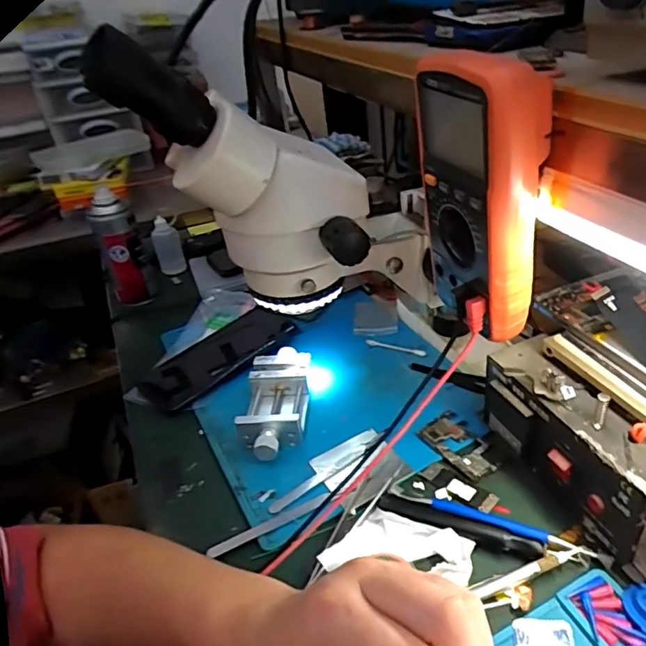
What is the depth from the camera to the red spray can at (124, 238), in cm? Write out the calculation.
Edge pixels: (100, 186), (141, 303)
Physical span across the line of sight ≈ 15.5 cm
Span in pixels = √((141 − 100)² + (303 − 186)²) = 124 px
Focal length ≈ 540 px
Depth = focal length × physical span / span in pixels = 540 × 15.5 / 124 = 67.5 cm
